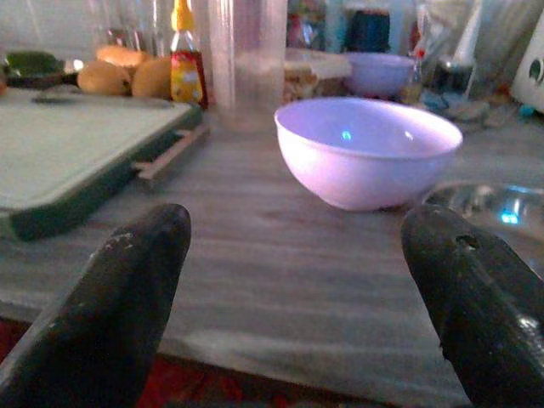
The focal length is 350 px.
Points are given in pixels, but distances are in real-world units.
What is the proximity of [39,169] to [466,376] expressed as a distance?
29.8 centimetres

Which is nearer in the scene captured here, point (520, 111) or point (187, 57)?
point (187, 57)

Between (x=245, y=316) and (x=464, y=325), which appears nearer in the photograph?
(x=464, y=325)

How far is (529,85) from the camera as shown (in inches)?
20.89

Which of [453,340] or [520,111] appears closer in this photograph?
[453,340]

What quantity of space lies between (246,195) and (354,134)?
0.116 metres

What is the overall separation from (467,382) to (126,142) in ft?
1.045

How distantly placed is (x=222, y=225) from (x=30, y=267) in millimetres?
116

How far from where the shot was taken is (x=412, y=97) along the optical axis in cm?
51.3

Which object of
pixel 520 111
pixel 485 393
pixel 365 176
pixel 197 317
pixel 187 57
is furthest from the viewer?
pixel 520 111

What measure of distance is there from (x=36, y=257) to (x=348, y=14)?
641 millimetres

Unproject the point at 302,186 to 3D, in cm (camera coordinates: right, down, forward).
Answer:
(2.2, -1.4, 29.3)

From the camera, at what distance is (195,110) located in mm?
422

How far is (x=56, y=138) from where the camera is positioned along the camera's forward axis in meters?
0.318

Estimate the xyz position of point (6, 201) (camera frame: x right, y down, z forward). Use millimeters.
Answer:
(-174, -1, 218)

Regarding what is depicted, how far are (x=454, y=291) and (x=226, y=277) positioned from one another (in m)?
0.143

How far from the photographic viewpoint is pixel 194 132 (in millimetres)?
361

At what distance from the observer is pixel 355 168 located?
0.698 ft

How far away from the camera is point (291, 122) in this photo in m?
0.285

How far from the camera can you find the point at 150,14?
24.21 inches

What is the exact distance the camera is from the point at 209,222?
0.244 metres

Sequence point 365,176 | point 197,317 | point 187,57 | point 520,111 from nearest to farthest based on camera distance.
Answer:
1. point 197,317
2. point 365,176
3. point 187,57
4. point 520,111

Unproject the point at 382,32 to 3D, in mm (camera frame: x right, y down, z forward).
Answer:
(199, -319, 639)
